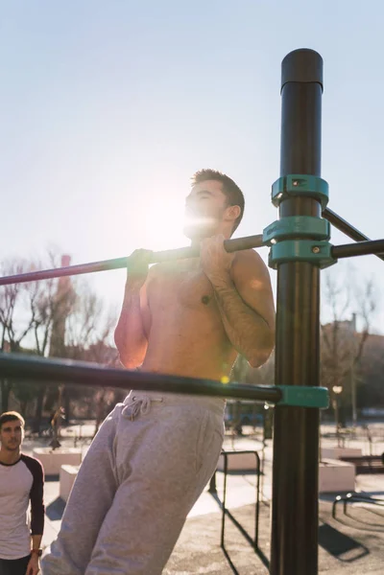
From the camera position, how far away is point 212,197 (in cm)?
177

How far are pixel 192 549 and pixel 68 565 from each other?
5199mm

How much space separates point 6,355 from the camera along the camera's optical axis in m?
0.68

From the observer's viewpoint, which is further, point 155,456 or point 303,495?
point 155,456

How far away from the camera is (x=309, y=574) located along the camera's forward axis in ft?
3.25

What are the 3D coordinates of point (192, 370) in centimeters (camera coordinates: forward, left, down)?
(155, 0, 23)

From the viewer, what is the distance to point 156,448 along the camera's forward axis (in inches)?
55.1

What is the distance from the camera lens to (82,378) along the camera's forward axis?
752 mm

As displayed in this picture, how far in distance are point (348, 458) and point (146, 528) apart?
15078 mm

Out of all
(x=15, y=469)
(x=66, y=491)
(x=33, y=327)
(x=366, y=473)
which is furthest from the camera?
(x=33, y=327)

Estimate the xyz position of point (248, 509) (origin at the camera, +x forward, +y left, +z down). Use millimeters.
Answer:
(8477, -852, 3374)

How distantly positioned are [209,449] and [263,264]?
0.54m

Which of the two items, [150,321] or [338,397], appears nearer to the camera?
[150,321]

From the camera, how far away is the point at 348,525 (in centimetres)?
744

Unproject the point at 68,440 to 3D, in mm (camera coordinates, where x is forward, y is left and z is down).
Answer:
(21609, 4774, 5925)

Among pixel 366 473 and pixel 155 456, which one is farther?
pixel 366 473

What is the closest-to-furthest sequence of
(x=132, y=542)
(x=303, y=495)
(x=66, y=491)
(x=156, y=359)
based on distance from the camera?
(x=303, y=495)
(x=132, y=542)
(x=156, y=359)
(x=66, y=491)

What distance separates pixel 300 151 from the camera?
1.16 meters

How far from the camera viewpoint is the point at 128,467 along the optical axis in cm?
142

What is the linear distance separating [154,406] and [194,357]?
0.18 metres

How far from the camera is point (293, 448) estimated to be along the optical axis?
1019 mm

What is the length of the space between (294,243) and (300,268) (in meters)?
0.05

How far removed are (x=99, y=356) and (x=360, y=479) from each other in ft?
50.3
